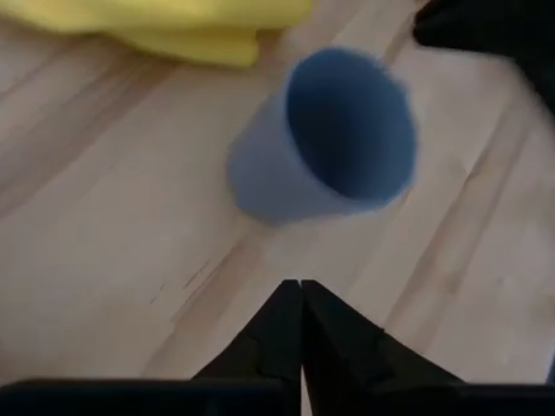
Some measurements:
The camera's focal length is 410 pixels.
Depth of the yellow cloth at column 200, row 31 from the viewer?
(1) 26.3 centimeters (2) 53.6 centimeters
(1) 26.3 centimeters

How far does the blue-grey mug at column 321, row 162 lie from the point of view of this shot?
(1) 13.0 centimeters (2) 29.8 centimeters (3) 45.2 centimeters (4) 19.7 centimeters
(2) 29.8 centimeters

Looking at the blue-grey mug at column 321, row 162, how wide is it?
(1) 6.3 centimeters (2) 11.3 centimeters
(2) 11.3 centimeters

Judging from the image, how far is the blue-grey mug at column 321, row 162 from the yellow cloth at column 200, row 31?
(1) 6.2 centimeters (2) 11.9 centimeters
(2) 11.9 centimeters

